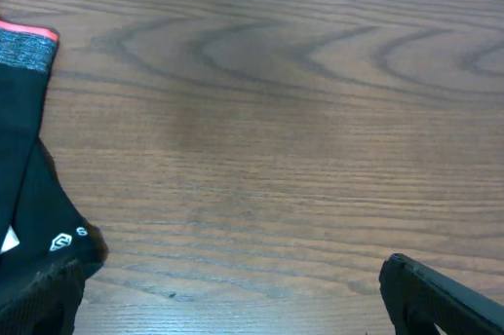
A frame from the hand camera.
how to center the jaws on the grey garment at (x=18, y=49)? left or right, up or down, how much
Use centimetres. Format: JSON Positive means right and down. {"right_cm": -21.0, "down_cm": -3.5}
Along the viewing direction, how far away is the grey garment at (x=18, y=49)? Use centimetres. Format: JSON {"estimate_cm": 30.5}
